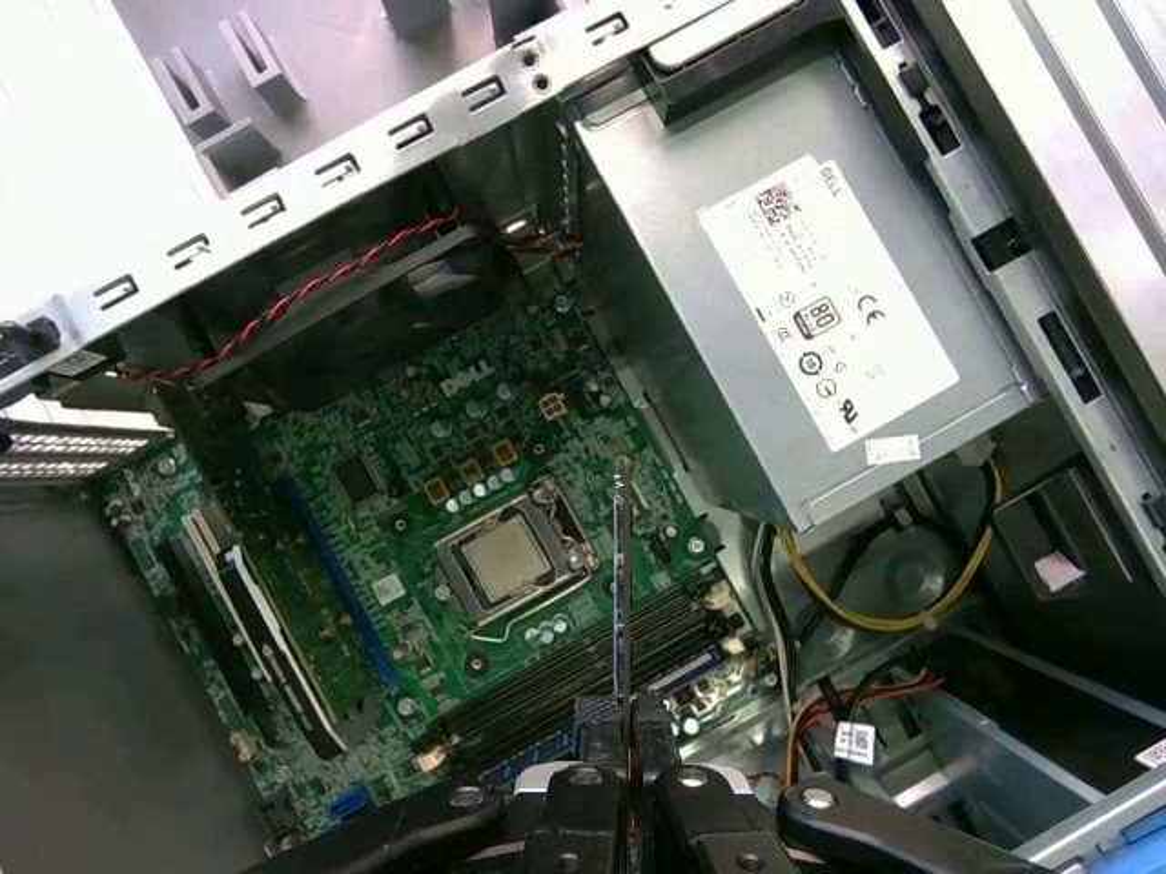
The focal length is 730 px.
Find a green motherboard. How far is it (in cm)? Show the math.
Pixel: (419, 523)
Endpoints: (184, 648), (658, 450)
Size in pixels = sqrt((658 - 184)^2 + (648 - 450)^2) = 514 px
True size: about 24.4 cm
Depth = focal length * true size / size in pixels = 730 * 24.4 / 514 = 34.7 cm
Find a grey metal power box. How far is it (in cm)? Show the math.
Pixel: (804, 314)
Endpoints: (697, 114), (890, 484)
Size in pixels = sqrt((890 - 697)^2 + (484 - 114)^2) = 417 px
True size: about 11.9 cm
Depth = focal length * true size / size in pixels = 730 * 11.9 / 417 = 20.8 cm
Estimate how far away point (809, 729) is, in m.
0.317
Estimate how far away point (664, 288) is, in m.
0.206
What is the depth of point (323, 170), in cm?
18.9
